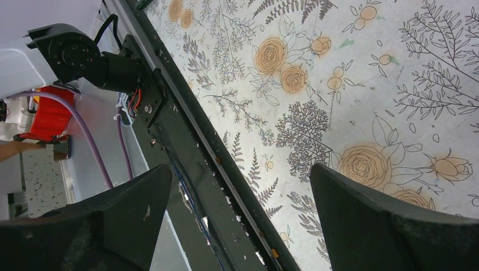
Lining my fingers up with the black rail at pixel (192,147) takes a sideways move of 68 mm left.
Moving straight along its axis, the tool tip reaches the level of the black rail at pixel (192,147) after 129 mm.
